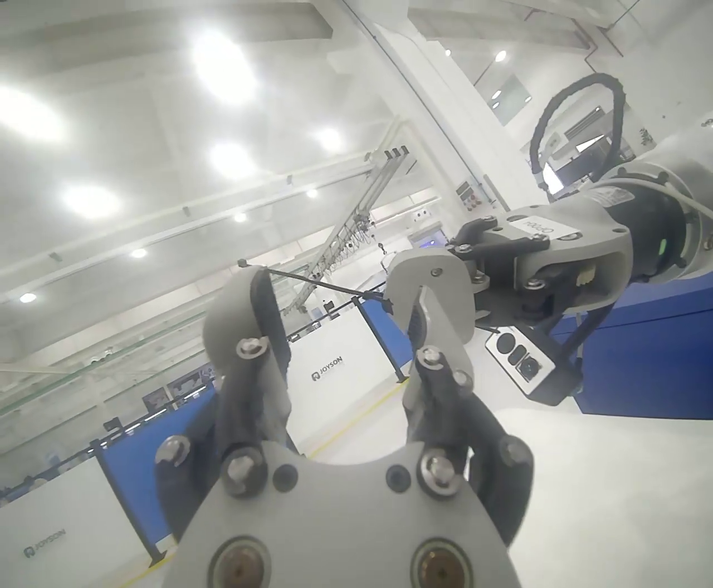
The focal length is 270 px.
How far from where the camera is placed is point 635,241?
5.23 inches

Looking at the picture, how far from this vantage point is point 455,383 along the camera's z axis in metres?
0.078

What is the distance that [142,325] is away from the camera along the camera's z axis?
5038mm

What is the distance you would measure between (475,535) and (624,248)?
14.3 cm

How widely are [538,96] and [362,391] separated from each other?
22.113 ft

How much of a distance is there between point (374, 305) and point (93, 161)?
173.34 inches

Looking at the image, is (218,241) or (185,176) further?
(218,241)

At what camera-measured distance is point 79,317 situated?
433.4 centimetres

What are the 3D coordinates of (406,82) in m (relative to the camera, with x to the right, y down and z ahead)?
(0.959, -3.342, 4.072)

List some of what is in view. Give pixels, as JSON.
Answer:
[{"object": "zip tie", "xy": [316, 283]}]

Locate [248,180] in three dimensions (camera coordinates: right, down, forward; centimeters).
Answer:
(-173.9, -203.0, 468.1)

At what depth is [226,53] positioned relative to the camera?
3620 millimetres

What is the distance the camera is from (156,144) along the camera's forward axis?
12.373 feet

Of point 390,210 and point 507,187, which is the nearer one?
point 507,187

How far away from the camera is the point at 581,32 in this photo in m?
4.829

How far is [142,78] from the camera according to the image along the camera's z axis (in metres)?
3.264

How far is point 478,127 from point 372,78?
75.22 inches
